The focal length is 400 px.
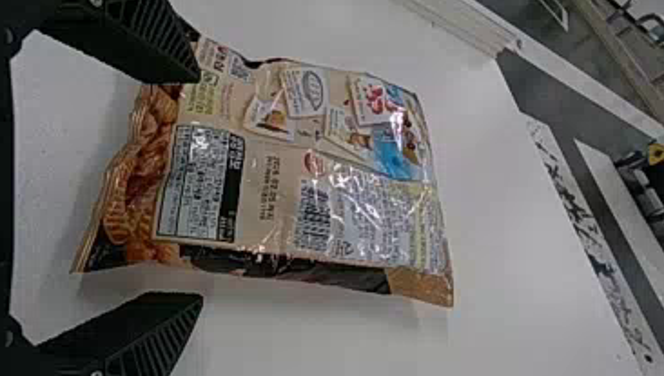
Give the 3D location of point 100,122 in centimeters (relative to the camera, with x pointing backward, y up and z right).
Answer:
(-22.2, 3.6, -12.9)

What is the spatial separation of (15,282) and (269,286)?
113 mm

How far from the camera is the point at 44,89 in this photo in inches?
8.41

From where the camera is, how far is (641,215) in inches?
115.85

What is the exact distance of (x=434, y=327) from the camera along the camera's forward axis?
0.894 feet

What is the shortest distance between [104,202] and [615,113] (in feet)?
17.035

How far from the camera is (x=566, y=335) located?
1.141 ft

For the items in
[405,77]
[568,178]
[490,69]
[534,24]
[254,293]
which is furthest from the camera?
[534,24]

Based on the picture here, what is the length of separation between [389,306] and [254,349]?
0.097 metres

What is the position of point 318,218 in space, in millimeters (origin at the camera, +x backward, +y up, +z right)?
(-212, -17, -7)

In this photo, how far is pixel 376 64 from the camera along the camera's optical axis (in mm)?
420

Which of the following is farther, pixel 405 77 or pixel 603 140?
pixel 603 140

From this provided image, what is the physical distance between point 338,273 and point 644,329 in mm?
2574

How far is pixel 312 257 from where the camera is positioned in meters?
0.205

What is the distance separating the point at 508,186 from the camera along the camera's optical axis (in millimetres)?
434

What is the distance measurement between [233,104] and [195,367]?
0.138m

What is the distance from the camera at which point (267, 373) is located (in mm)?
200

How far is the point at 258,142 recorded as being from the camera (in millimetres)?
218

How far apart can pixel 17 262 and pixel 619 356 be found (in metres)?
0.481

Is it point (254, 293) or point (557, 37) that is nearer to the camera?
point (254, 293)

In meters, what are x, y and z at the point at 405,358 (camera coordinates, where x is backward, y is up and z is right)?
(-0.246, -0.107, 0.046)

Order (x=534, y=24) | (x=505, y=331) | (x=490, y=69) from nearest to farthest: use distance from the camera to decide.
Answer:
(x=505, y=331) → (x=490, y=69) → (x=534, y=24)

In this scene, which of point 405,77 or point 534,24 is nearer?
point 405,77
